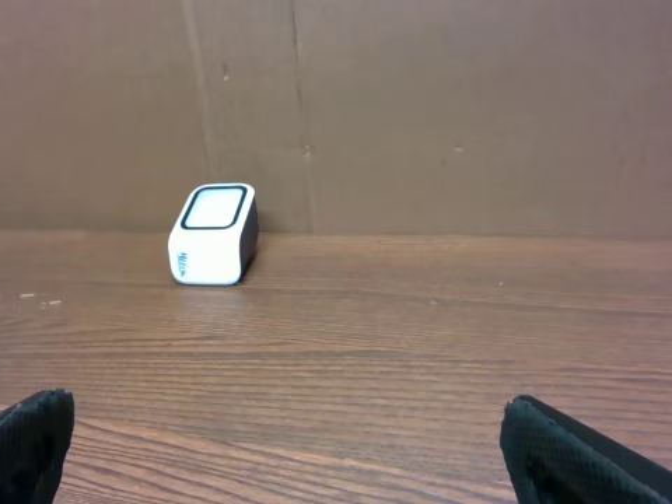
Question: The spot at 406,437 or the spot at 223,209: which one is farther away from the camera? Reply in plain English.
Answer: The spot at 223,209 is farther.

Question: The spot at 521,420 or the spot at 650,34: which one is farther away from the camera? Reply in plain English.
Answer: The spot at 650,34 is farther.

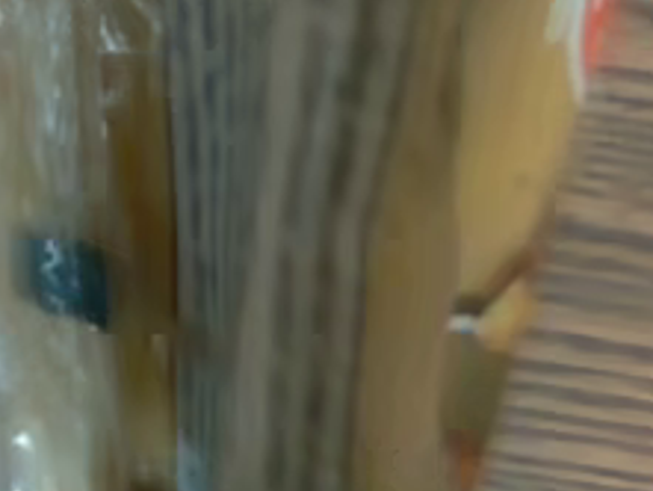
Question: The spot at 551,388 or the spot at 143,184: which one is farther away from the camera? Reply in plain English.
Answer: The spot at 551,388 is farther.

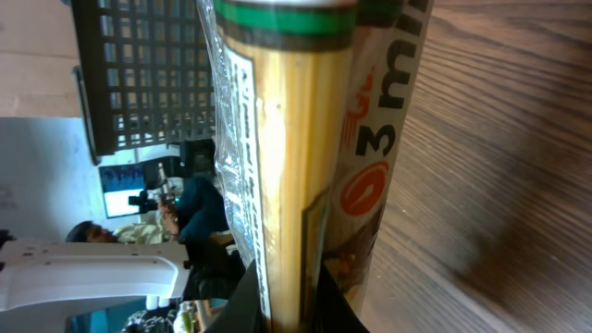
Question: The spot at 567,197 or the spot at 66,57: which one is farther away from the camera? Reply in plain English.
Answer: The spot at 66,57 is farther.

